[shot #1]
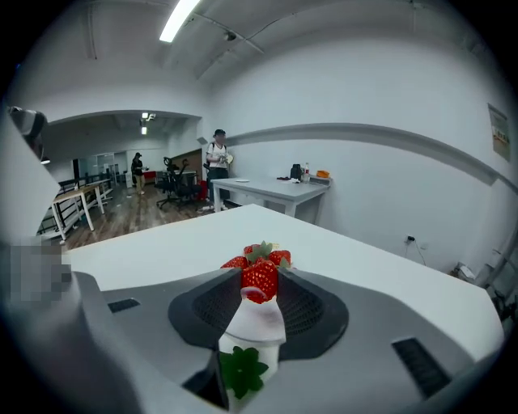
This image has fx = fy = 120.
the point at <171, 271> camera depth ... 16cm
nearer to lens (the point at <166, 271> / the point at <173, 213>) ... the point at <166, 271>
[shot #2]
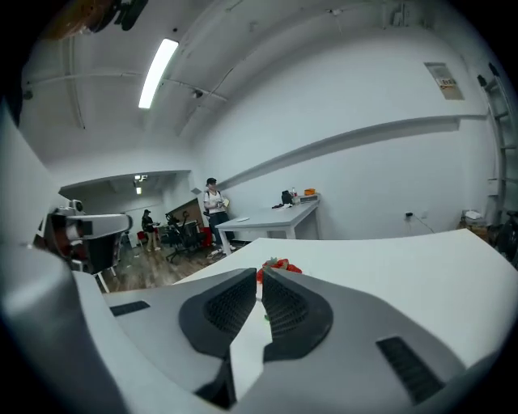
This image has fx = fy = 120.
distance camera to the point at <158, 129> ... 223cm
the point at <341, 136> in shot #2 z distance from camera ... 119cm
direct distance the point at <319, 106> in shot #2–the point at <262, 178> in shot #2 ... 136cm
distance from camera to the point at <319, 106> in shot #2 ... 117cm
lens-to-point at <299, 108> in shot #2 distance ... 131cm
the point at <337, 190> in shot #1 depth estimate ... 133cm
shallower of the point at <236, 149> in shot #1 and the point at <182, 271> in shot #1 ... the point at <182, 271> in shot #1
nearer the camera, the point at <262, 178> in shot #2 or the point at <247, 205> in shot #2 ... the point at <262, 178> in shot #2
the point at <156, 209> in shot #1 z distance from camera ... 222cm
